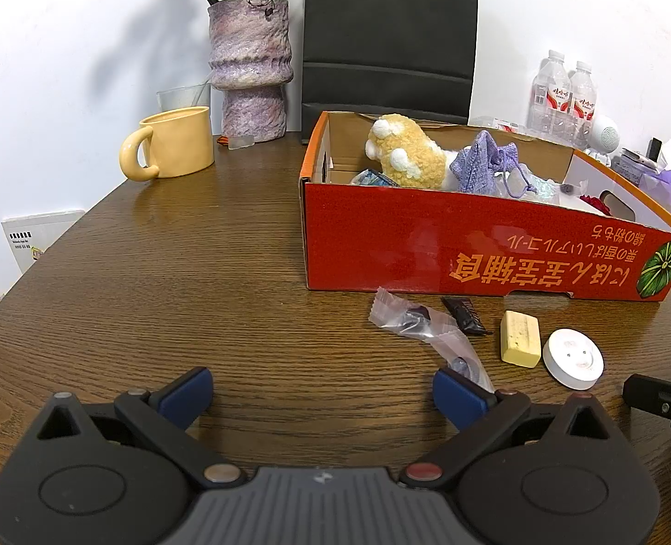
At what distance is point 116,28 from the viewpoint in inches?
17.81

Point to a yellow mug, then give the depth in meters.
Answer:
[174, 143], 0.365 meters

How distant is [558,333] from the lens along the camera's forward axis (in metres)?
0.17

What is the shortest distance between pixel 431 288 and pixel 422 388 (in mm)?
71

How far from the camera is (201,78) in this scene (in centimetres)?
53.5

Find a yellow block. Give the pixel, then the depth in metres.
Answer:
(519, 337), 0.164 metres

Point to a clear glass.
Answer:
(183, 97)

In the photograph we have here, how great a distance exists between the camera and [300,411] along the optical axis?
0.14 meters

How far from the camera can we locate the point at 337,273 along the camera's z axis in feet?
0.66

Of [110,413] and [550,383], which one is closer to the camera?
[110,413]

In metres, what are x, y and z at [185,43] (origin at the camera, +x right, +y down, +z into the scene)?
(-0.272, -0.430, 0.493)

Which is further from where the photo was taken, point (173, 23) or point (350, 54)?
point (173, 23)

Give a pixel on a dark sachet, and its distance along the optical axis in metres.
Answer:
(465,316), 0.188 metres

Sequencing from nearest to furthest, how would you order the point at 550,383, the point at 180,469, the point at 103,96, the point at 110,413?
the point at 180,469
the point at 110,413
the point at 550,383
the point at 103,96

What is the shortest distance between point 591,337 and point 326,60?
18.16 inches

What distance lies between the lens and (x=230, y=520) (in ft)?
0.14

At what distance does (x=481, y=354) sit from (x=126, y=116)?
74.3 centimetres

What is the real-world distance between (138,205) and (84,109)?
492 millimetres

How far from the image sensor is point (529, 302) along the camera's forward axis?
0.21m

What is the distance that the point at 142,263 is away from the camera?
23.5 cm

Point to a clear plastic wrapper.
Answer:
[423,330]

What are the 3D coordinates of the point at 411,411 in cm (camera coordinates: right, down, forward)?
(3.4, 6.2, 14.4)

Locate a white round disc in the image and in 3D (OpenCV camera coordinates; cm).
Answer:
(572,358), at (13.2, 4.6, 15.4)
